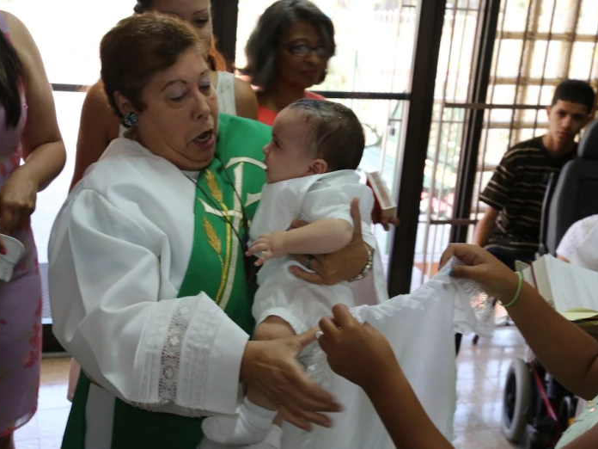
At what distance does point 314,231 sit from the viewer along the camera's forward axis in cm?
128

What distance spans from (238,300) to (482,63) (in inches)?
97.7

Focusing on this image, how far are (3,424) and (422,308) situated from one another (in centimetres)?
103

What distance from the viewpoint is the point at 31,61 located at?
165 cm

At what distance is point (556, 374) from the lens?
1404mm

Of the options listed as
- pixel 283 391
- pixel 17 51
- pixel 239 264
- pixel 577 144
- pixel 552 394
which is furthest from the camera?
pixel 577 144

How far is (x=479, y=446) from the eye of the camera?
276 cm

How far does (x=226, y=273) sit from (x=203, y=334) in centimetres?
19

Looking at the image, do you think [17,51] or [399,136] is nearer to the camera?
[17,51]

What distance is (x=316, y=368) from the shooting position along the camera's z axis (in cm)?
124

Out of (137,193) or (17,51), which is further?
(17,51)

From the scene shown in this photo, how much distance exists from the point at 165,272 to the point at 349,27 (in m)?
2.33

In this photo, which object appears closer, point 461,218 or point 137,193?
point 137,193

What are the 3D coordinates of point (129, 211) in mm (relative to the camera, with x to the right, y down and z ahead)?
(-285, -22, 1194)

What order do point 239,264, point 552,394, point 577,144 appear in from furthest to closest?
point 577,144 > point 552,394 > point 239,264

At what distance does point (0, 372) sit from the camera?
1.64 meters

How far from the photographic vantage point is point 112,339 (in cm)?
110

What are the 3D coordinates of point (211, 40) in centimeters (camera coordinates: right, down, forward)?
(-24, -50, 193)

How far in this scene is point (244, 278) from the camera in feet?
4.35

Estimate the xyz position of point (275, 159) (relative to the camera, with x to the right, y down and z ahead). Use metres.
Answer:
(-0.05, -0.13, 1.39)

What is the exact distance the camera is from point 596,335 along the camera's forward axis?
6.27 ft

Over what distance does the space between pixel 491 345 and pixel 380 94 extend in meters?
1.41

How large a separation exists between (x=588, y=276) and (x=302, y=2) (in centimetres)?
124
